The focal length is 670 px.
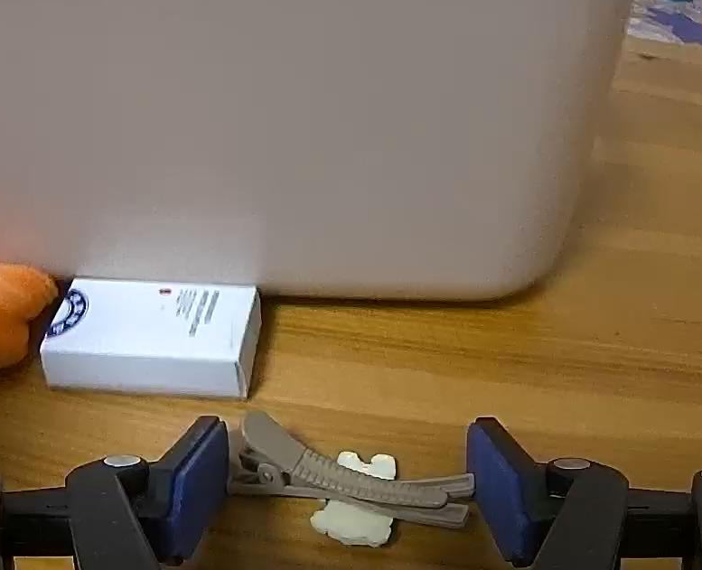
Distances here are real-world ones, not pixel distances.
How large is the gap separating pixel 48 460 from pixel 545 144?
150mm

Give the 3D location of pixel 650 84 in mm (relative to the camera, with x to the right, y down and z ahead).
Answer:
(168, -112, 339)

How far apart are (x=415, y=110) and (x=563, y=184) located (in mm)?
49

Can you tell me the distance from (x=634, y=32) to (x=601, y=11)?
0.320 m

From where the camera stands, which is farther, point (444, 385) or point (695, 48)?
point (695, 48)

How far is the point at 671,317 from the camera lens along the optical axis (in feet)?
0.663

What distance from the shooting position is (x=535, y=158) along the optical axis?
0.160 m

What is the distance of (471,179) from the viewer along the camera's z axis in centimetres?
16.2

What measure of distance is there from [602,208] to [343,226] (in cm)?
12.4

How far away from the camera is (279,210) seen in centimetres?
17.1

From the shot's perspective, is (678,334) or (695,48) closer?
(678,334)

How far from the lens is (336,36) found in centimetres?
13.5

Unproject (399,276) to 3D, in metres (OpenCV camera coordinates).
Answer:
(0.014, -0.002, 0.187)

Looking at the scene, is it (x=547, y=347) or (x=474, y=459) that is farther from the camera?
(x=547, y=347)

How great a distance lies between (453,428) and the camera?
17.1 centimetres

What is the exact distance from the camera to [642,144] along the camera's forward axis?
286 millimetres

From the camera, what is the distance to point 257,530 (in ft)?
0.488

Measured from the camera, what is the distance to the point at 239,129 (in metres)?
0.153

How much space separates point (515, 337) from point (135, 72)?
12.9 centimetres

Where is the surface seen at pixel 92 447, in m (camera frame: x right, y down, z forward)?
(-0.068, 0.043, 0.165)

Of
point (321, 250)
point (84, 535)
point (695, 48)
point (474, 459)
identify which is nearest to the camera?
point (84, 535)

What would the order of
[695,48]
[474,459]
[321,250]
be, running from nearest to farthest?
[474,459] → [321,250] → [695,48]

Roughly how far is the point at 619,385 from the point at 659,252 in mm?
71
